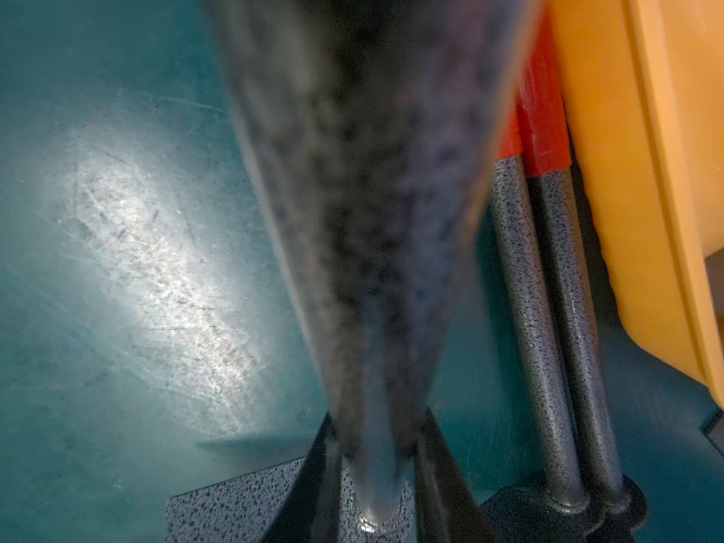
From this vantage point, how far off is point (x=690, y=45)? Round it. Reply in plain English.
From the lens, point (x=690, y=45) is about 19 cm away.
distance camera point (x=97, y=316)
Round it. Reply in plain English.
In this image, the depth of point (x=97, y=316) is roughly 17 cm.
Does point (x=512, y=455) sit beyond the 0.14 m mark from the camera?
Yes.
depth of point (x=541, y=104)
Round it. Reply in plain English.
The distance between the lens and point (x=541, y=104) is 16 cm.
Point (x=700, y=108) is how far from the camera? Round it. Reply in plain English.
The camera sees point (x=700, y=108) at a depth of 20 cm.
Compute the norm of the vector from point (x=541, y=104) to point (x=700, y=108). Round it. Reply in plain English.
Between point (x=541, y=104) and point (x=700, y=108), the distance is 15 cm.
